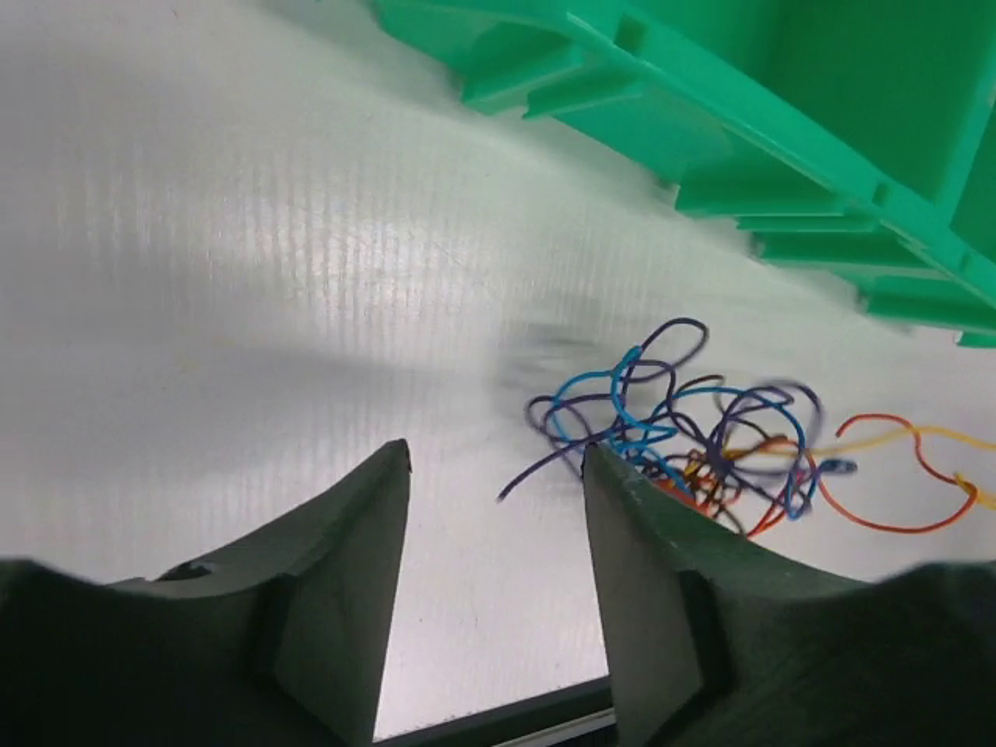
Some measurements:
> The gripper tips — how far from the green bin tray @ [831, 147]? (Unit: cm) Return JSON.
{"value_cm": 11.2}
